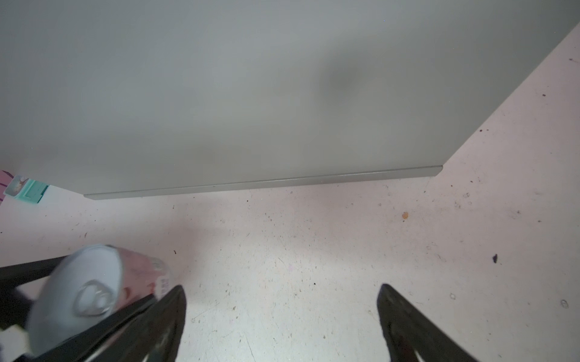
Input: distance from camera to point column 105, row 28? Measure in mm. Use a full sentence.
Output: The camera sees point column 105, row 28 at a depth of 99 millimetres.
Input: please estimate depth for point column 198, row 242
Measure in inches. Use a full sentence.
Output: From the lens, point column 198, row 242 is about 11.1 inches away.
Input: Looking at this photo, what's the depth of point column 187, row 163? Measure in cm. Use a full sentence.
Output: The range from the camera to point column 187, row 163 is 22.8 centimetres.
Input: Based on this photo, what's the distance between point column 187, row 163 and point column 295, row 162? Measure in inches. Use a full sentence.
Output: The distance of point column 187, row 163 from point column 295, row 162 is about 4.7 inches.
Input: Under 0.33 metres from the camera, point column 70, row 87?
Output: Yes.
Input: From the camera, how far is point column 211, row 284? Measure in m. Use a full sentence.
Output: Point column 211, row 284 appears at a camera distance of 0.255 metres.
